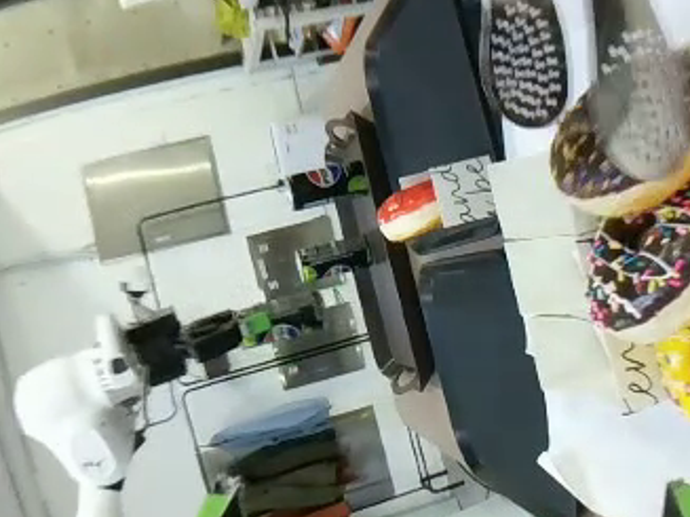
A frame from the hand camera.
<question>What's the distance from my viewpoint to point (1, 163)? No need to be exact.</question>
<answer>445 cm</answer>
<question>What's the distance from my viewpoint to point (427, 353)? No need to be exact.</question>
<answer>100 cm</answer>
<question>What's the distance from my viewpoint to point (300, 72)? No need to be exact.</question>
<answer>477 cm</answer>
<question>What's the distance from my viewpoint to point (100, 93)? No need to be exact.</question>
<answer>456 cm</answer>
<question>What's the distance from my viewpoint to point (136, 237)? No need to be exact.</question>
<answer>460 cm</answer>
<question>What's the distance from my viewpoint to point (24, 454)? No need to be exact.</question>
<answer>431 cm</answer>
